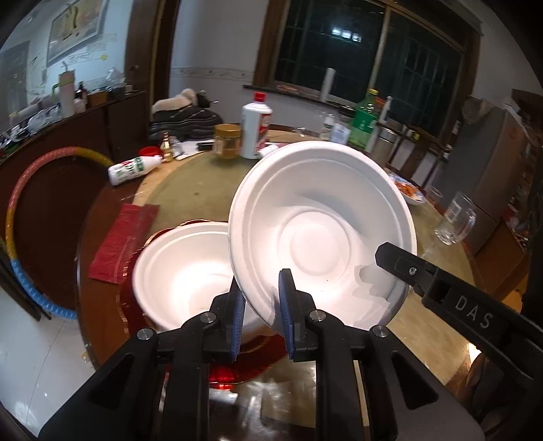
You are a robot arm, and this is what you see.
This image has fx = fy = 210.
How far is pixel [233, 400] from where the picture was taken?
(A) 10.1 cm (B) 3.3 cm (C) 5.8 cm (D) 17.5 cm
(D) 17.5 cm
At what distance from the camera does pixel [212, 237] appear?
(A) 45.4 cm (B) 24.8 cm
(B) 24.8 cm
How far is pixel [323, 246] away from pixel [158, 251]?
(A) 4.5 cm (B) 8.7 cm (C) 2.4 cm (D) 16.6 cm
(D) 16.6 cm
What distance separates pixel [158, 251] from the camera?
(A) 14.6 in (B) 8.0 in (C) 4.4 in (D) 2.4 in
(B) 8.0 in
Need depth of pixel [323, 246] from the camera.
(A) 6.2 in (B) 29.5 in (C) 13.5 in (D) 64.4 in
(A) 6.2 in
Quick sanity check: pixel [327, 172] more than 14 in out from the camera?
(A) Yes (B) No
(B) No
